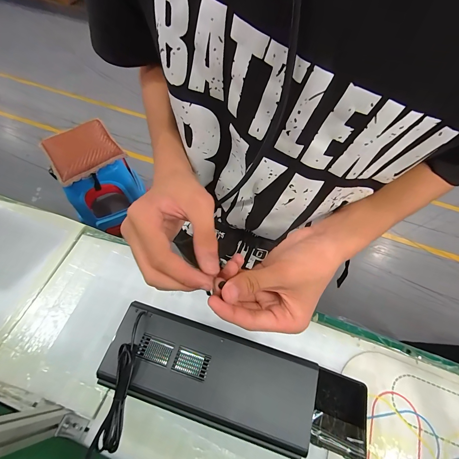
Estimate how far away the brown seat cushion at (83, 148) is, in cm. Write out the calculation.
Edges: (51, 169), (114, 140)
Real span ≈ 31.0 cm
Span in the image = sqrt((114 - 51)^2 + (169 - 140)^2) = 69 px
Focal length ≈ 260 px
Depth = focal length * real span / span in the image = 260 * 31.0 / 69 = 116.8 cm
